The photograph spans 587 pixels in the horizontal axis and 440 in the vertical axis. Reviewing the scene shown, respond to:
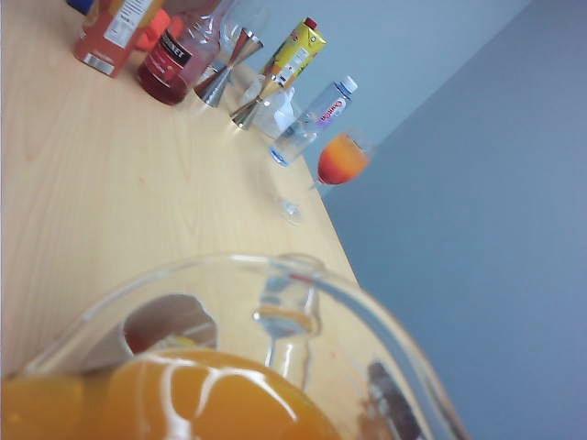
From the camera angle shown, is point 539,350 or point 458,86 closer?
point 539,350

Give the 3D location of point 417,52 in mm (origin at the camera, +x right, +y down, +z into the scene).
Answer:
(625, -872, 2200)

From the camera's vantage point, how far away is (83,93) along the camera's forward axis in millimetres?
592

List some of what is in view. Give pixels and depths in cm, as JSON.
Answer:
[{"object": "red-orange drink", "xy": [341, 159], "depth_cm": 72.9}]

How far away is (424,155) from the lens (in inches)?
89.31

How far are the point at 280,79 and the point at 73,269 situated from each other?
82.1 cm

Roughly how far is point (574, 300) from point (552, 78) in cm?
102.6

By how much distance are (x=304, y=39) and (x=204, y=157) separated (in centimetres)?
49.8

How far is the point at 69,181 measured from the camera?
0.461m

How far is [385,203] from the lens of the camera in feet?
7.649

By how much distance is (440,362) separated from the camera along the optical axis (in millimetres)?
1714

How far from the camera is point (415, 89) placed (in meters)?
2.359

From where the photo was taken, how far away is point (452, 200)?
6.564 ft

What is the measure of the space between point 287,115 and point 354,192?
1602 millimetres

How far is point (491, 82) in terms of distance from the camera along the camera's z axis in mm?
2142

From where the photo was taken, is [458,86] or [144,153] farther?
[458,86]

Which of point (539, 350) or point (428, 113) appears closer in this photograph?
point (539, 350)

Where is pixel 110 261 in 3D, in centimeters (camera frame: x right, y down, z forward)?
(-19.2, 4.4, 42.6)
